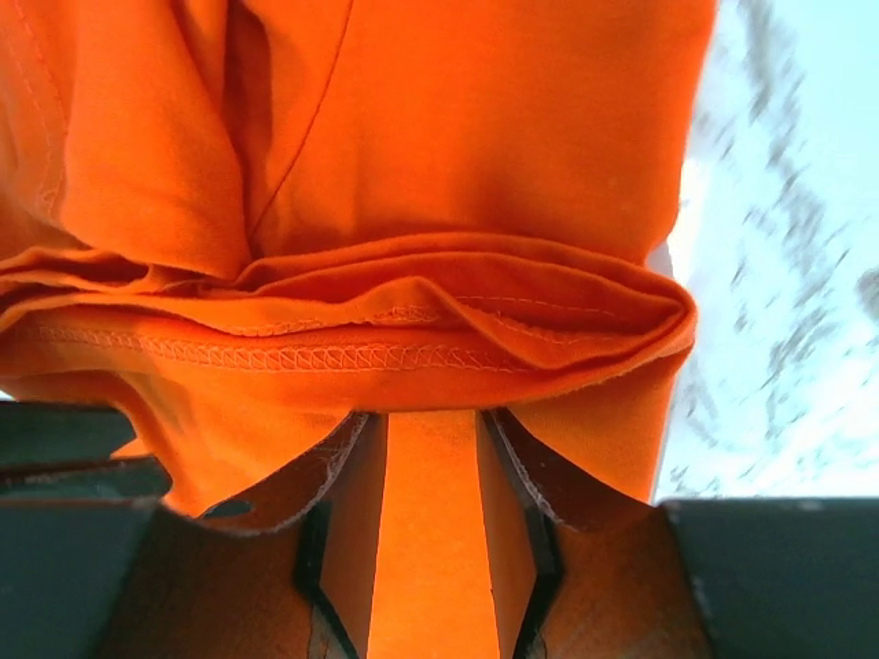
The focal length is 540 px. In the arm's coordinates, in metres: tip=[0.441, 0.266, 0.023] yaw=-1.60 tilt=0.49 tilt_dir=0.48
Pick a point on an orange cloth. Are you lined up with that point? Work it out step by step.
Orange cloth: pixel (289, 213)
Going straight down, the gripper lands at: (430, 405)
Gap right in the image ≈ -0.033 m
Gap up in the image ≈ 0.053 m
Image right, in the arm's axes = (cos(yaw), sin(yaw)) = (cos(-1.60), sin(-1.60)) = (-0.029, -1.000)
Image up, in the arm's axes = (-sin(yaw), cos(yaw)) = (1.000, -0.029)
Move = gap right · image right + gap up · image up = -0.033 · (-0.029, -1.000) + 0.053 · (1.000, -0.029) = (0.054, 0.031) m
Target = tip + move = (0.441, 0.266) + (0.054, 0.031) = (0.495, 0.297) m
Distance to move = √(0.054² + 0.031²) = 0.062 m
Lined up (within 0.02 m)? 0.062 ≥ 0.02, so no
